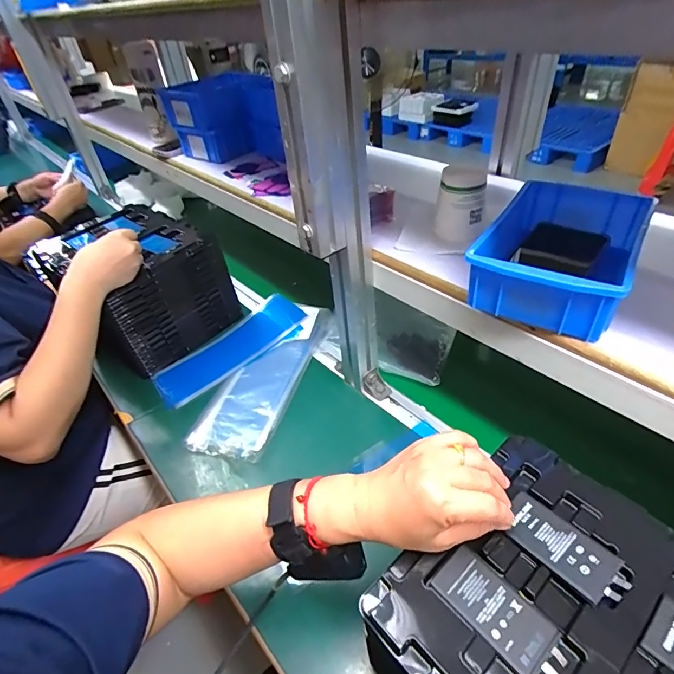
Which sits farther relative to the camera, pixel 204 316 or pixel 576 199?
pixel 204 316

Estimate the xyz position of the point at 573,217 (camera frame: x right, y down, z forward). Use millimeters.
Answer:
(272, -137, 488)

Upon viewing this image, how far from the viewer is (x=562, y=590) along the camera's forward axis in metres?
0.319

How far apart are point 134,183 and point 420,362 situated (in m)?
1.142

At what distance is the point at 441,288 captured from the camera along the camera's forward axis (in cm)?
47.8

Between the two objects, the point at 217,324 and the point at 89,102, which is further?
the point at 89,102

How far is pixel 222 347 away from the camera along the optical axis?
30.03 inches

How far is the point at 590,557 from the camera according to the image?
1.067ft

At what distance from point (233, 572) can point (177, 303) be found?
1.505ft

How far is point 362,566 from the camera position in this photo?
382 mm

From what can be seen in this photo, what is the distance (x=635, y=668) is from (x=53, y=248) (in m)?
0.920

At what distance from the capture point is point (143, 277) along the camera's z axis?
2.096 ft

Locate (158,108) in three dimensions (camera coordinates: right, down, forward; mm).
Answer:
(-379, -484, 901)

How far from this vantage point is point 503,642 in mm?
298

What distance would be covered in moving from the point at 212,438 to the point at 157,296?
0.796 feet

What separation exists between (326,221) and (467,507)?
1.021 ft

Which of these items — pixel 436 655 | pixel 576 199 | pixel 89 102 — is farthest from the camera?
pixel 89 102

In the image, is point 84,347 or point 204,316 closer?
point 84,347

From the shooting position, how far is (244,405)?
0.638 meters

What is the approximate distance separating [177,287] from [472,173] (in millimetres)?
473

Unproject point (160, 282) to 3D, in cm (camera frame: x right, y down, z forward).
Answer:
(-27.5, -8.5, 66.2)

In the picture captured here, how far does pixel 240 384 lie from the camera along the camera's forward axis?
679 mm

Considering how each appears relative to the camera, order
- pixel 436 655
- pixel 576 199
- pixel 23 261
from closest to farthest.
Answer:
pixel 436 655 < pixel 576 199 < pixel 23 261
